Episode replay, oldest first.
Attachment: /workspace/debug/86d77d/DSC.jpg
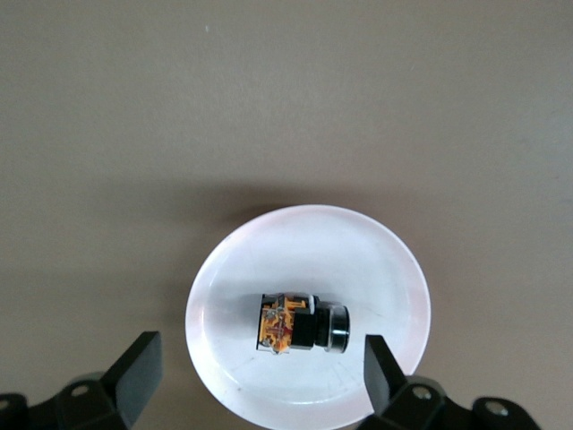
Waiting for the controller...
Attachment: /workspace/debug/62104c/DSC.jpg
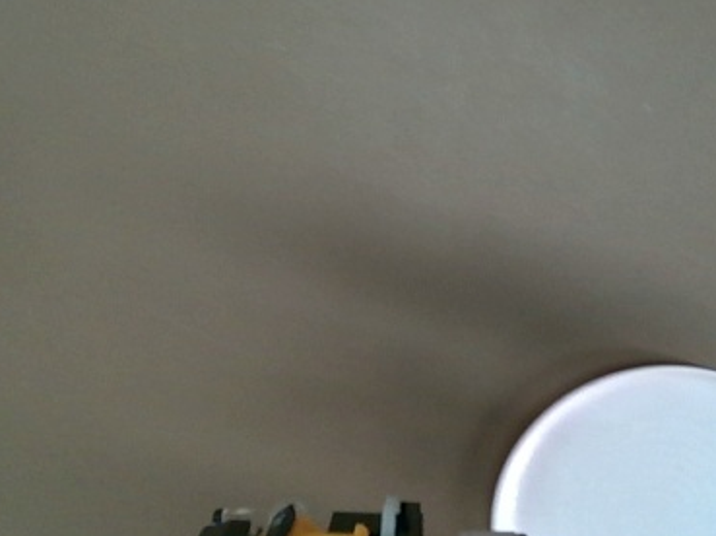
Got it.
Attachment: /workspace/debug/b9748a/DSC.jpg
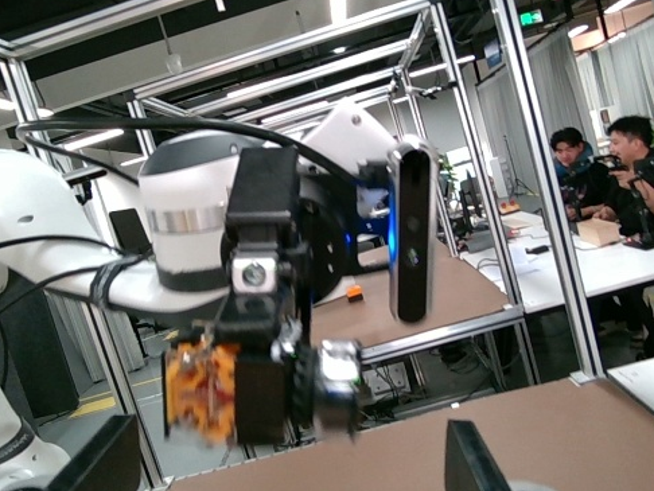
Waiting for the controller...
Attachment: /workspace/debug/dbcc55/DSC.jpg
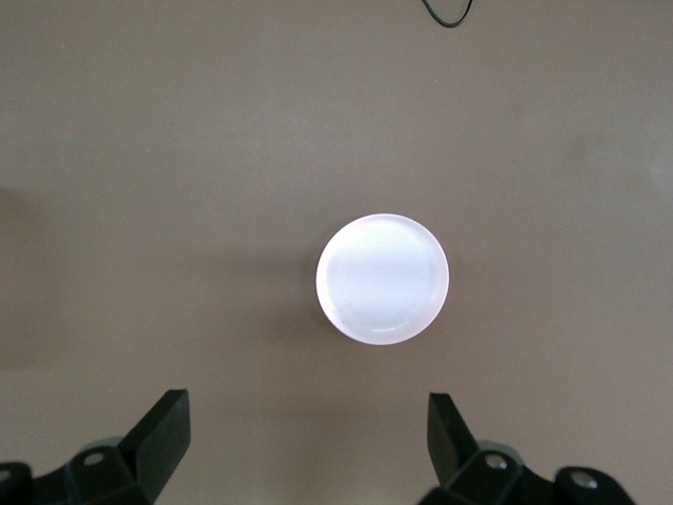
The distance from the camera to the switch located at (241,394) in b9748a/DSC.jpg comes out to 23.4 cm.
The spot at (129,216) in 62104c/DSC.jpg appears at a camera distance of 42.9 cm.
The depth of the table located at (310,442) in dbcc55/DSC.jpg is 61.2 cm.
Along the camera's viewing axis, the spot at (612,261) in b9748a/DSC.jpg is 217.7 cm out.
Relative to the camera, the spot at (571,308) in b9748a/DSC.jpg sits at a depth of 124.8 cm.
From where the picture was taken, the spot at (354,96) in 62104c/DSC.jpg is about 39.8 cm away.
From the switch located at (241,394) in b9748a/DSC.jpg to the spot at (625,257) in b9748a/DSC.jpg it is 232.9 cm.
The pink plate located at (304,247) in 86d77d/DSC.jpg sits 26.4 cm from the camera.
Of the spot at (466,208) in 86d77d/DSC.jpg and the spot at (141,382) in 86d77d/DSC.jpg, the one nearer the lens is the spot at (141,382) in 86d77d/DSC.jpg.
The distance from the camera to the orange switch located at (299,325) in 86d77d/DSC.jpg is 24.7 cm.
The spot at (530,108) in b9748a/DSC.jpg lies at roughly 118.8 cm from the camera.
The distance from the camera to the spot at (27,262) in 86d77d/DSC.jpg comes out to 25.3 cm.
